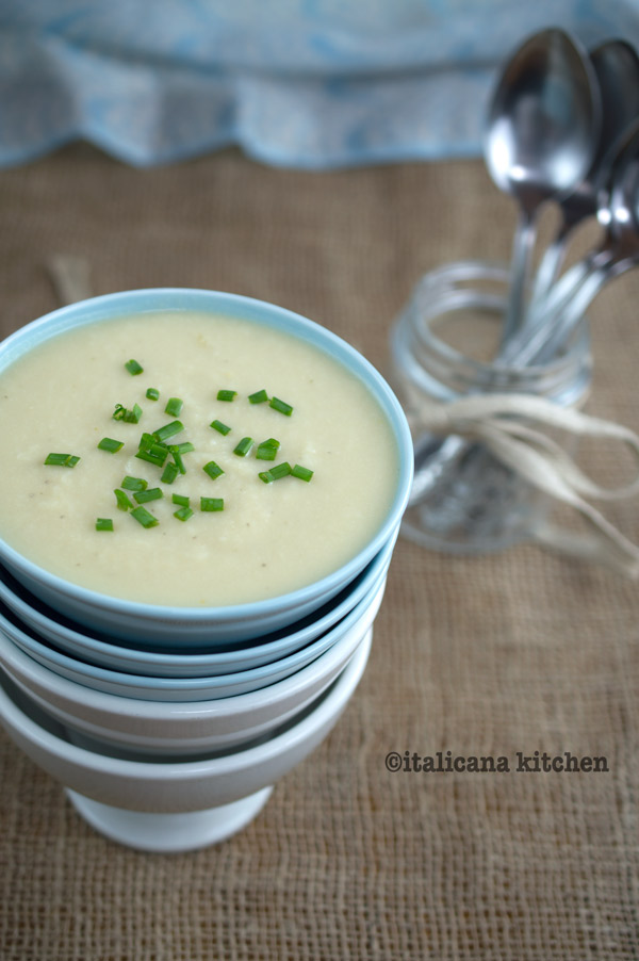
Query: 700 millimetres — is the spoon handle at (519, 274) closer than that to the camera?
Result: yep
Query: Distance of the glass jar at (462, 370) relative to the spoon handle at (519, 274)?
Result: 43 millimetres
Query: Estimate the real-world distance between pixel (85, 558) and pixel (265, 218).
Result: 279 millimetres
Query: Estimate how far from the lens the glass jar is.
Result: 478 millimetres
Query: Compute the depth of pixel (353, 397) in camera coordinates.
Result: 378 millimetres
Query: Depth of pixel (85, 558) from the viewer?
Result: 344 millimetres
